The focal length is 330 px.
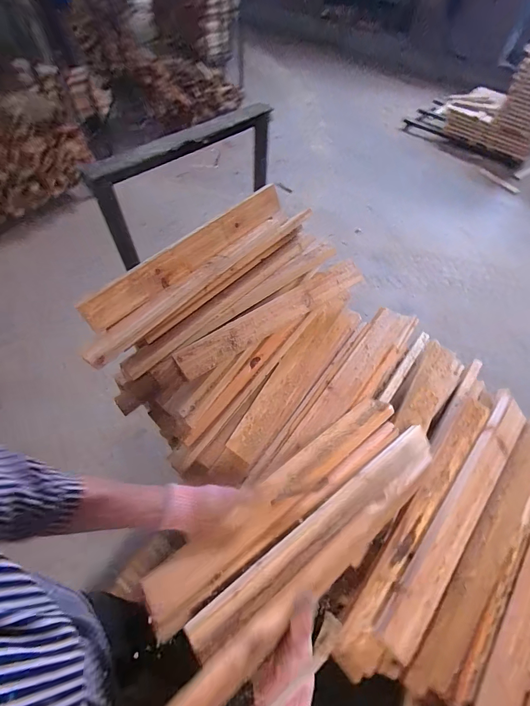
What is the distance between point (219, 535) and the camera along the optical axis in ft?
1.543

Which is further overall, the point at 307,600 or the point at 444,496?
the point at 444,496

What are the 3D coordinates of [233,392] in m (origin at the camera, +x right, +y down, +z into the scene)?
(-0.066, 0.083, 0.685)

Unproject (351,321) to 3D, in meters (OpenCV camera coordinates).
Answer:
(0.219, -0.079, 0.833)

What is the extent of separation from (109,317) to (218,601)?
483mm

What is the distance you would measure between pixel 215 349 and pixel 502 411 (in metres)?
0.573

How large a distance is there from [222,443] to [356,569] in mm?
319

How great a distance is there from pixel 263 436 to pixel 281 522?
19.1 centimetres

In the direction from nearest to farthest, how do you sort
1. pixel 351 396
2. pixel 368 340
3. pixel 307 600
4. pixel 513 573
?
pixel 307 600, pixel 513 573, pixel 351 396, pixel 368 340

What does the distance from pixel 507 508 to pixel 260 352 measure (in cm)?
51.9

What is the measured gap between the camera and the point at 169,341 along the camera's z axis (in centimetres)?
65.7

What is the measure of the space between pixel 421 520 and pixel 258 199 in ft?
2.322

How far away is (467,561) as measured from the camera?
53.5 centimetres

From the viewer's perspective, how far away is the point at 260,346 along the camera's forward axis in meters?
0.705

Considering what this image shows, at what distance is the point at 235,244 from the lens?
2.375ft

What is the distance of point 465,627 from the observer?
1.576 ft

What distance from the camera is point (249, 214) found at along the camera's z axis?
749 millimetres

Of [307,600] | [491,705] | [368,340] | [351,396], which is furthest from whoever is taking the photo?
[368,340]

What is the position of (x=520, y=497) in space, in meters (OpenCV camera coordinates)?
(0.438, 0.248, 0.566)

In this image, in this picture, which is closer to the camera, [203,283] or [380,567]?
[380,567]

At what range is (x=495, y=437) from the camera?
613 millimetres

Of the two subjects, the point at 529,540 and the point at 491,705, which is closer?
the point at 491,705

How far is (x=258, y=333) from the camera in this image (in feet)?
2.293
